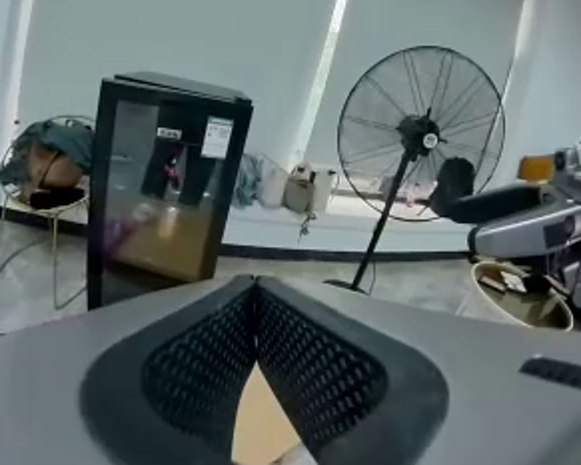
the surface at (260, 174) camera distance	1.754 metres
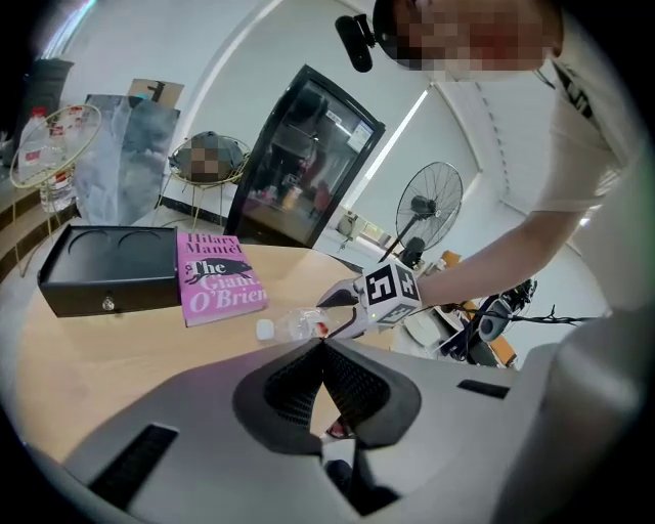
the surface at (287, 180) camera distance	0.516 metres
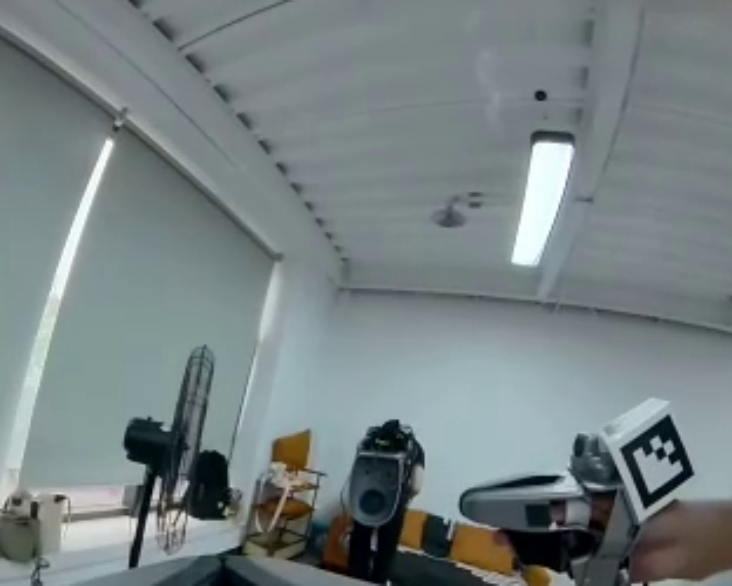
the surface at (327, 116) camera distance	2.136 metres
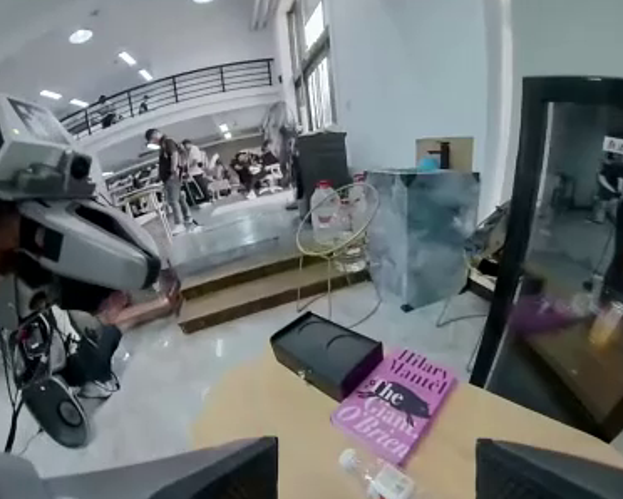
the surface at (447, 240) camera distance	1.359 metres
